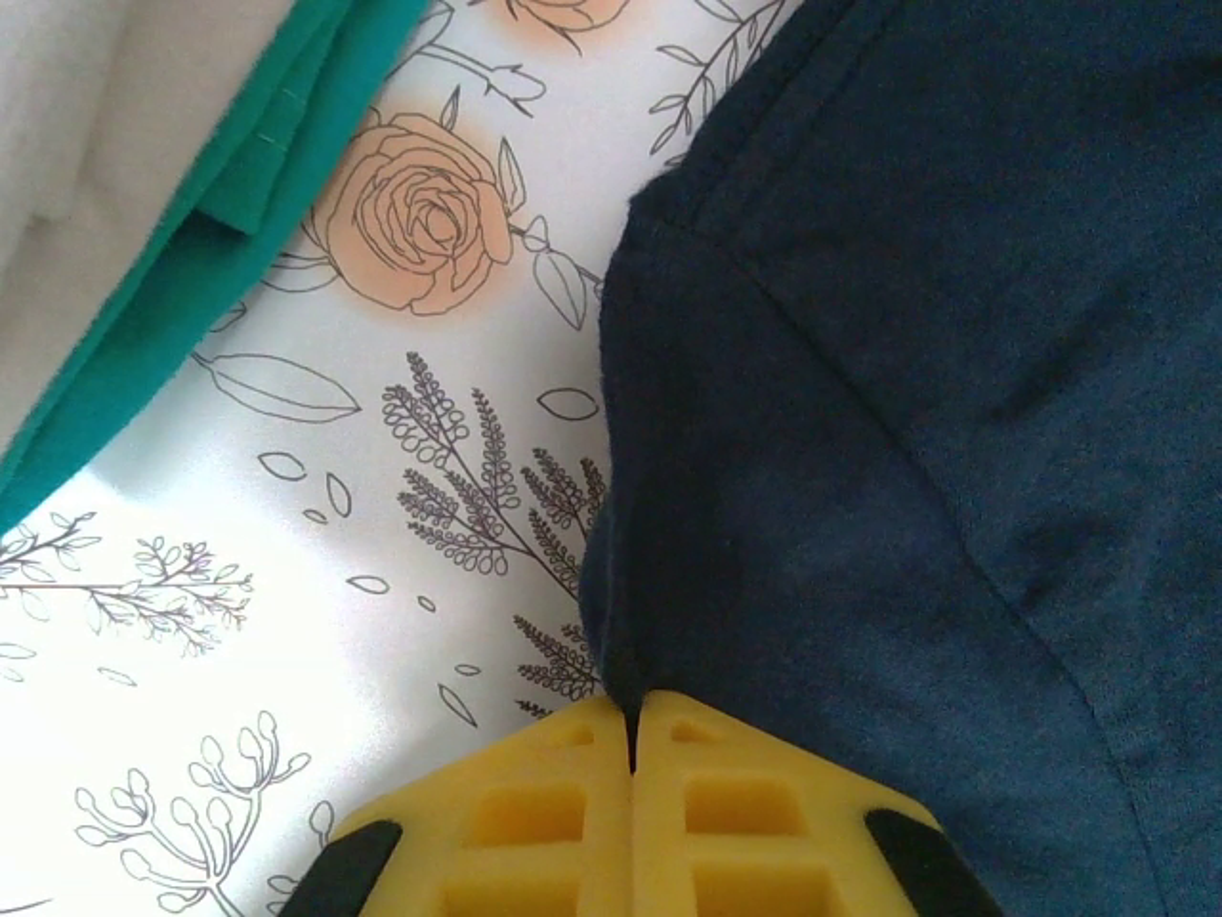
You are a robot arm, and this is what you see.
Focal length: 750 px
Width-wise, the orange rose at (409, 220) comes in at 2.5 centimeters.
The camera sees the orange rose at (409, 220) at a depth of 10.4 centimeters.
